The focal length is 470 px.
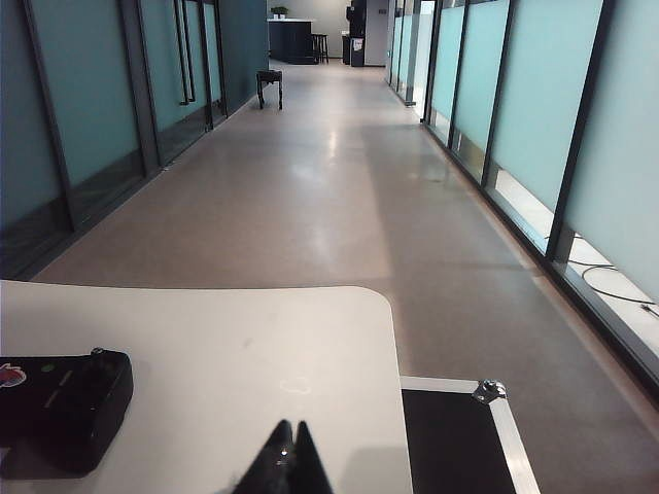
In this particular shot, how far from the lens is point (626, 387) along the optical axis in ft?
4.81

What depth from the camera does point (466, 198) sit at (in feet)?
10.08

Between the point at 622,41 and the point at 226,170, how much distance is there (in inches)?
102.69

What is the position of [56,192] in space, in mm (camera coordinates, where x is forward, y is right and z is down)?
(2184, -1296, -244)

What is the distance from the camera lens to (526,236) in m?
2.40

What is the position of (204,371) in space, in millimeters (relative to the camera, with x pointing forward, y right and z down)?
(456, -127, 122)

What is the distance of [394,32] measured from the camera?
6.34 m

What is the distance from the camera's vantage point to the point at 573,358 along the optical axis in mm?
1589

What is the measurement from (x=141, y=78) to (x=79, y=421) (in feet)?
10.34

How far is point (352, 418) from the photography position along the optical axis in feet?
1.33

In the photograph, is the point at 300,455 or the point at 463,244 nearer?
the point at 300,455

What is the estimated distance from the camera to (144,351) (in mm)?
482

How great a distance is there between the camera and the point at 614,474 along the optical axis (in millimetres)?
1173

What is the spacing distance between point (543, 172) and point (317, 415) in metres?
2.17

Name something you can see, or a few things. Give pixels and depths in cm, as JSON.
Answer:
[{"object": "similar case", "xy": [463, 437], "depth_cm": 63.6}, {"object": "remote control", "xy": [62, 407], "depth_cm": 37.0}, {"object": "robot dog", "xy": [270, 76], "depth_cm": 596.5}]

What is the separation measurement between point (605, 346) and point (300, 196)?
1926 millimetres

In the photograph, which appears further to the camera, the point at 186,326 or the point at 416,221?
the point at 416,221

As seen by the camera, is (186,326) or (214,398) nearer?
(214,398)
